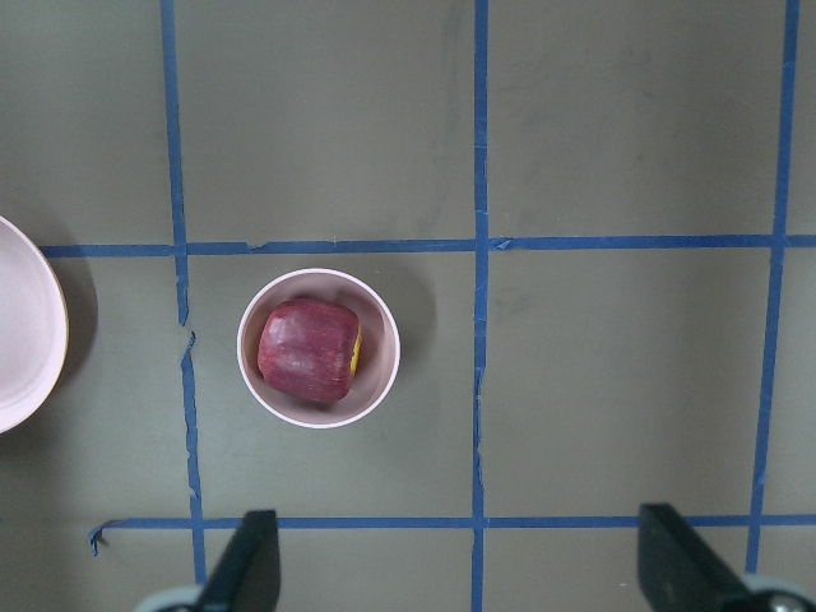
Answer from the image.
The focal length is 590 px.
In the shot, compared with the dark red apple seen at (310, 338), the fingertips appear lower.
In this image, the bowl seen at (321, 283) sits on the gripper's left.
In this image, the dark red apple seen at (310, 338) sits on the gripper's left.
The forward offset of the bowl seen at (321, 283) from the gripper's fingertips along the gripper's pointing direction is 30 cm.
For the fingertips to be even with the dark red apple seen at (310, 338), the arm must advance 27 cm.
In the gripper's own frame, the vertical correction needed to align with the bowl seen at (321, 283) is 5 cm up.
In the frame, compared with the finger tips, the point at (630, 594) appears lower.
